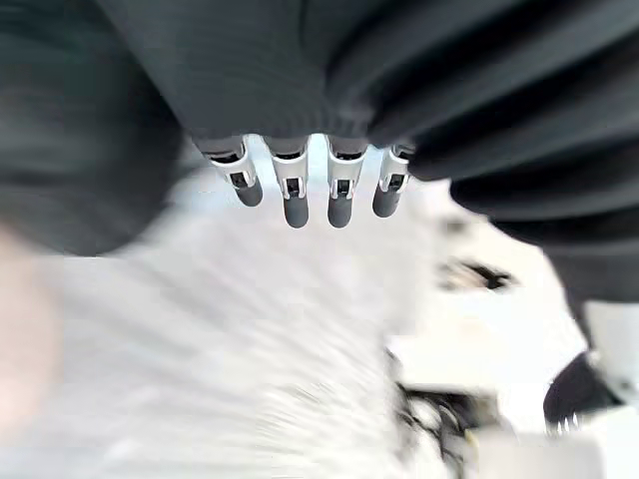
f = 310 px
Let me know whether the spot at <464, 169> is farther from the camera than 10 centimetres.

no

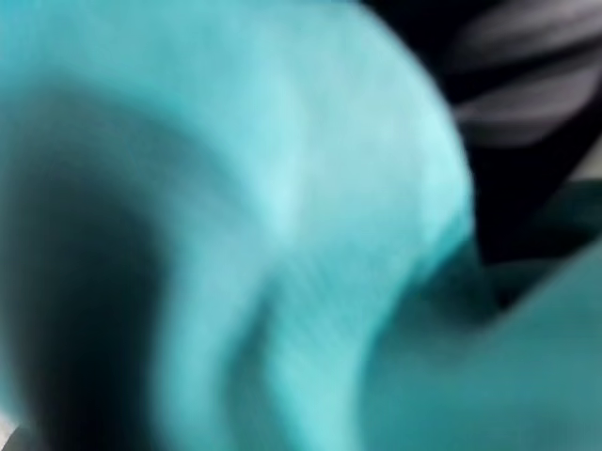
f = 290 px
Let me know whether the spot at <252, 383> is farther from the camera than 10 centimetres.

no

